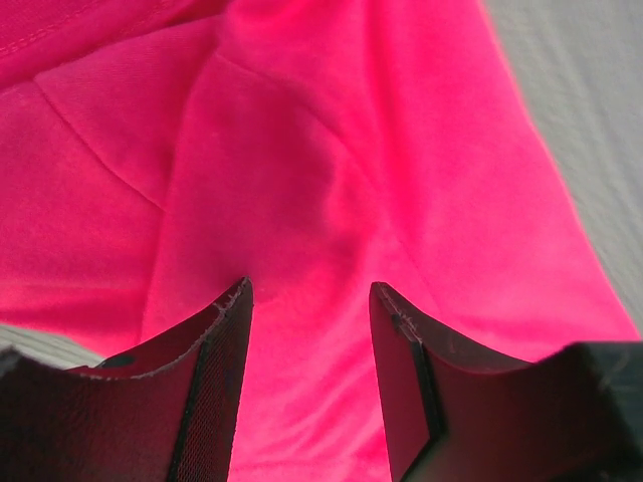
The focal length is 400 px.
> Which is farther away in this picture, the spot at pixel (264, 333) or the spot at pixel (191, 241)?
Of the spot at pixel (264, 333) and the spot at pixel (191, 241), the one farther from the camera is the spot at pixel (264, 333).
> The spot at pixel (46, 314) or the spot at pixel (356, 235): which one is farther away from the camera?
Out of the spot at pixel (46, 314) and the spot at pixel (356, 235), the one further from the camera is the spot at pixel (356, 235).
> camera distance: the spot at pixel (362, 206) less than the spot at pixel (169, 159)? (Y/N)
N
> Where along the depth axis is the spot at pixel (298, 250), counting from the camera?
From the lens, the spot at pixel (298, 250) is about 154 millimetres away.
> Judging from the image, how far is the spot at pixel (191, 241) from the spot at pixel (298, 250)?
In the real scene, the spot at pixel (191, 241) and the spot at pixel (298, 250) are separated by 41 millimetres, point to point.
